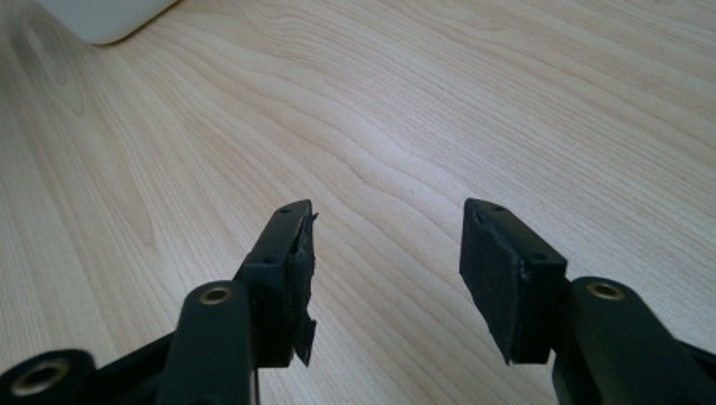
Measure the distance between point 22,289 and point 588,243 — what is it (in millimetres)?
290

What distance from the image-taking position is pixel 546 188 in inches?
6.69

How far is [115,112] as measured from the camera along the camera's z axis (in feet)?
0.836

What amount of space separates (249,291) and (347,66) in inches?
7.41

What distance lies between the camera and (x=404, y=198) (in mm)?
181

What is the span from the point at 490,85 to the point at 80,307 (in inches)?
9.82

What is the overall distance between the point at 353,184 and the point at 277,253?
0.117 m

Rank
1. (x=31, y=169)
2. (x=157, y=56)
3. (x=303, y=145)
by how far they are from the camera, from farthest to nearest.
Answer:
(x=157, y=56) → (x=31, y=169) → (x=303, y=145)

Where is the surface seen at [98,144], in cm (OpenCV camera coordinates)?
(-17.3, -4.0, 24.4)

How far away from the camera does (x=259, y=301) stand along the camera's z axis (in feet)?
0.239

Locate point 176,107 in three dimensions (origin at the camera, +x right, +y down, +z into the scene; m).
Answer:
(-0.121, -0.065, 0.244)

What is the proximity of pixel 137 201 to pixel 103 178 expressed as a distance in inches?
1.44

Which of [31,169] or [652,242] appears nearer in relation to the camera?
[652,242]

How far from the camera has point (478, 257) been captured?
0.090 meters

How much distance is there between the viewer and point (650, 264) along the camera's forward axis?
14.8 cm

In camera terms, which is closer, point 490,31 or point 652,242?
point 652,242

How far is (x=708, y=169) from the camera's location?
0.160 m

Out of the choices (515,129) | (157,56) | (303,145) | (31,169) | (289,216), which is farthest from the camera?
(157,56)

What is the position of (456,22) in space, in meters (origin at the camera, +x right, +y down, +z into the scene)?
(0.063, -0.113, 0.228)

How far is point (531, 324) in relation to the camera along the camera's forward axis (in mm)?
73

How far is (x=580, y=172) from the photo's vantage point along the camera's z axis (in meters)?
0.170

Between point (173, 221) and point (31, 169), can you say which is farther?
point (31, 169)

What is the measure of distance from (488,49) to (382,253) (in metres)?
0.138
